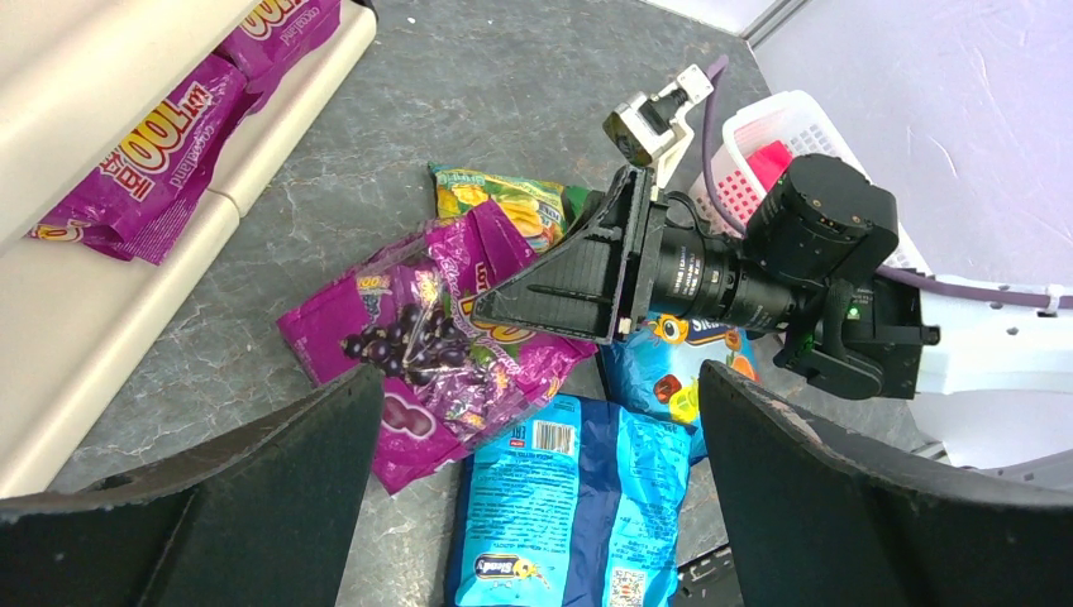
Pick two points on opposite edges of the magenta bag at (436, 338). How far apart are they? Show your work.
Actual size ≈ 13.0 cm
Opposite edges: (382, 252), (497, 433)
Size in the image = sqrt((497 - 382)^2 + (433 - 252)^2) = 214 px
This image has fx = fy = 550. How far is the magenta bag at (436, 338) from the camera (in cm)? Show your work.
Depth = focal length * actual size / size in the image = 550 * 13.0 / 214 = 33.4 cm
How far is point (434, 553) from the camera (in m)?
0.366
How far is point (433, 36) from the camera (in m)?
0.544
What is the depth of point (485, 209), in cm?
33.5
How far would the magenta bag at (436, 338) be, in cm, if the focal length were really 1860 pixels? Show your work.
Depth = focal length * actual size / size in the image = 1860 * 13.0 / 214 = 113.0 cm
